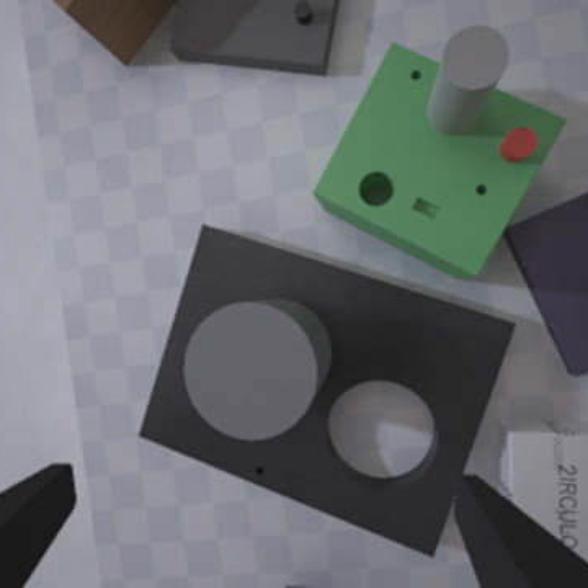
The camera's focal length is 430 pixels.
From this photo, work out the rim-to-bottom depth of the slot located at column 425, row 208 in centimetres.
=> 0.4
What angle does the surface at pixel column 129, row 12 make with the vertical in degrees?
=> 0
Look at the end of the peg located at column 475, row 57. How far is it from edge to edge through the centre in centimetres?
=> 2.0
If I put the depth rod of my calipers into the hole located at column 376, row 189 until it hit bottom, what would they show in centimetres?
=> 2.0
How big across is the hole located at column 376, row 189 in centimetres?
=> 1.5
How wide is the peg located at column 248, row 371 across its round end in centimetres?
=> 5.4
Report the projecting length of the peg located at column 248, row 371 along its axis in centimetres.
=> 5.3
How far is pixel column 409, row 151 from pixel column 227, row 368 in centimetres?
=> 11.6
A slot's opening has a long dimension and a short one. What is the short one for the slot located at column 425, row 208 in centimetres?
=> 0.5
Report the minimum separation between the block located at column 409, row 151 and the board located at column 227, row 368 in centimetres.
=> 1.2
